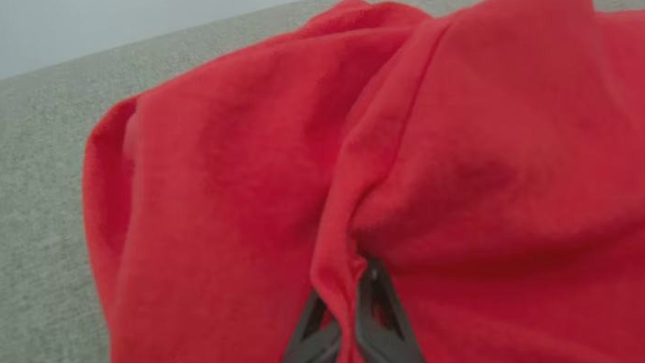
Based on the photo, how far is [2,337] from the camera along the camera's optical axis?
0.123 meters

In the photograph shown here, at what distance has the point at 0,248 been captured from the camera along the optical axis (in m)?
0.153

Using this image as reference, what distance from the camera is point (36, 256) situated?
14.7 cm

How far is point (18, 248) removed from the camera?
0.498 ft

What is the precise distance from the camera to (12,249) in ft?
0.497

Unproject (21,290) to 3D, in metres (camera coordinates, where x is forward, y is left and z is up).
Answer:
(0.136, 0.092, -0.033)

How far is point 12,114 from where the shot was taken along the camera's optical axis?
22.0cm

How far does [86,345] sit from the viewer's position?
0.119m

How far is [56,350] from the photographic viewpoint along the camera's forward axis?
0.119m

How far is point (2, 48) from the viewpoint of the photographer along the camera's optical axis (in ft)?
1.198
